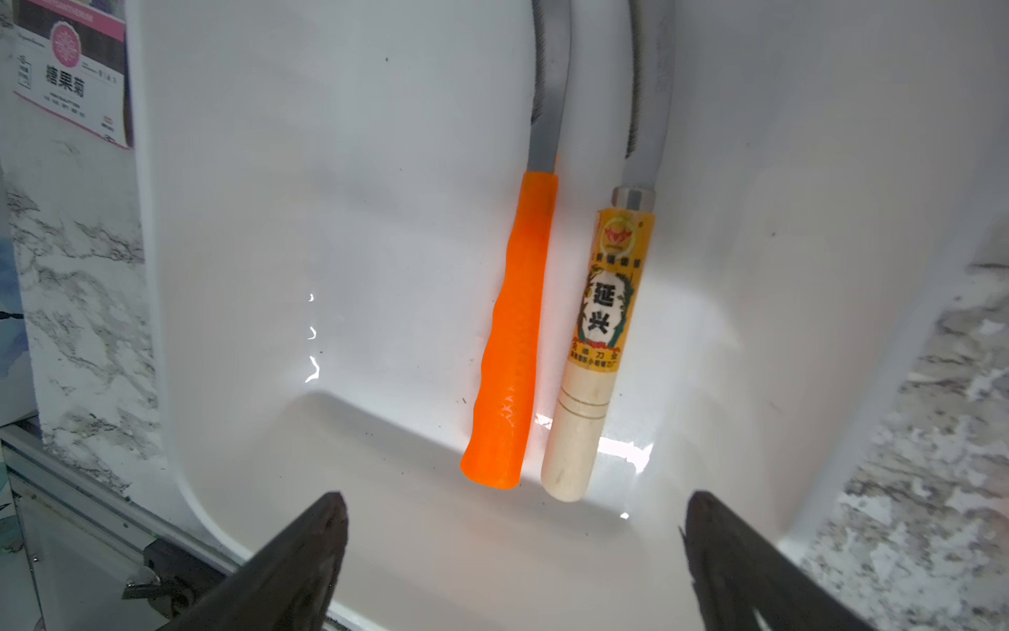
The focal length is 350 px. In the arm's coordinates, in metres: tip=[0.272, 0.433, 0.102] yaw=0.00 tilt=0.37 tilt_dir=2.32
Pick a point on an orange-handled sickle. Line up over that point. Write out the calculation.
Orange-handled sickle: pixel (502, 408)
Going straight down, the gripper lands at: (553, 386)
Error right in the picture ≈ -0.022 m
Error up in the picture ≈ -0.008 m
Picture right, in the arm's axes = (cos(yaw), sin(yaw)) = (cos(0.00), sin(0.00)) = (1.000, 0.000)
Picture up, in the arm's axes = (-sin(yaw), cos(yaw)) = (0.000, 1.000)
Move = error right × picture right + error up × picture up = -0.022 × (1.000, 0.000) + (-0.008) × (0.000, 1.000) = (-0.022, -0.008) m
New position = tip + move = (0.272, 0.433) + (-0.022, -0.008) = (0.250, 0.425) m
Distance to move = √((-0.022)² + (-0.008)²) = 0.023 m
Lined up to begin with (within 0.02 m)? 0.023 ≥ 0.02, so no
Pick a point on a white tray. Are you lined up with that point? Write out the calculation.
White tray: pixel (334, 123)
Going straight down, the gripper lands at: (553, 386)
Error right in the picture ≈ -0.112 m
Error up in the picture ≈ 0.120 m
Picture right, in the arm's axes = (cos(yaw), sin(yaw)) = (cos(0.00), sin(0.00)) = (1.000, 0.000)
Picture up, in the arm's axes = (-sin(yaw), cos(yaw)) = (0.000, 1.000)
Move = error right × picture right + error up × picture up = -0.112 × (1.000, 0.000) + 0.120 × (0.000, 1.000) = (-0.112, 0.120) m
New position = tip + move = (0.272, 0.433) + (-0.112, 0.120) = (0.160, 0.553) m
Distance to move = √((-0.112)² + 0.120²) = 0.164 m
Lined up (within 0.02 m)? 0.164 ≥ 0.02, so no
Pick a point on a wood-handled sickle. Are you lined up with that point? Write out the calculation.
Wood-handled sickle: pixel (625, 222)
Going straight down, the gripper lands at: (553, 386)
Error right in the picture ≈ 0.029 m
Error up in the picture ≈ 0.074 m
Picture right, in the arm's axes = (cos(yaw), sin(yaw)) = (cos(0.00), sin(0.00)) = (1.000, 0.000)
Picture up, in the arm's axes = (-sin(yaw), cos(yaw)) = (0.000, 1.000)
Move = error right × picture right + error up × picture up = 0.029 × (1.000, 0.000) + 0.074 × (0.000, 1.000) = (0.029, 0.074) m
New position = tip + move = (0.272, 0.433) + (0.029, 0.074) = (0.301, 0.507) m
Distance to move = √(0.029² + 0.074²) = 0.079 m
Lined up (within 0.02 m)? 0.079 ≥ 0.02, so no
